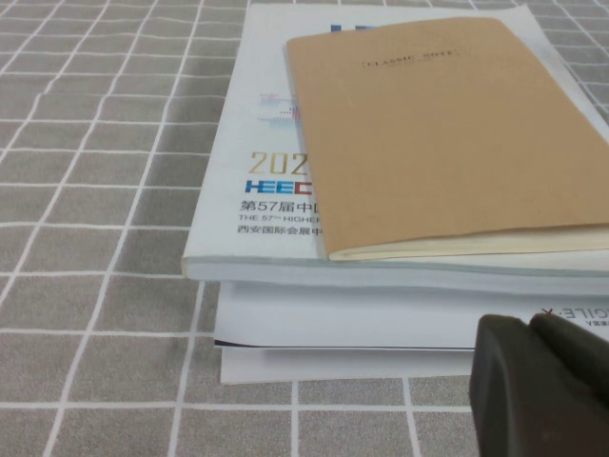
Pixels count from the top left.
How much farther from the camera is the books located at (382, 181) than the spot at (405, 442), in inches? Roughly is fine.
2 inches
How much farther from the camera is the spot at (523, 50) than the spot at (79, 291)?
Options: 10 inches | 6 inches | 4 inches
4 inches
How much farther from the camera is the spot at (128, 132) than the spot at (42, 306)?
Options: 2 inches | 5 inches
5 inches
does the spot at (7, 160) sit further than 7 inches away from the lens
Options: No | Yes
Yes
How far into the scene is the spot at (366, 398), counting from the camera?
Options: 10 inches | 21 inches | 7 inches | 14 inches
10 inches
